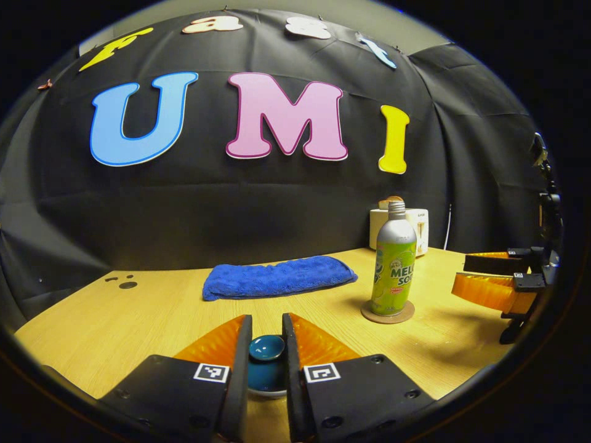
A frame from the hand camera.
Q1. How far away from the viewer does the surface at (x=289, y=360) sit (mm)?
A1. 76

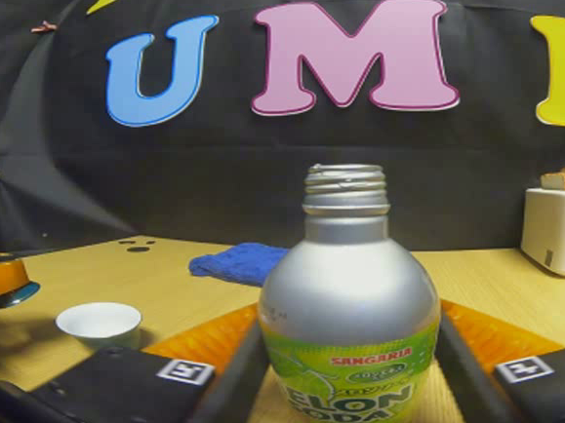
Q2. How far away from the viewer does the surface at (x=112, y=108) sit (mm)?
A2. 606

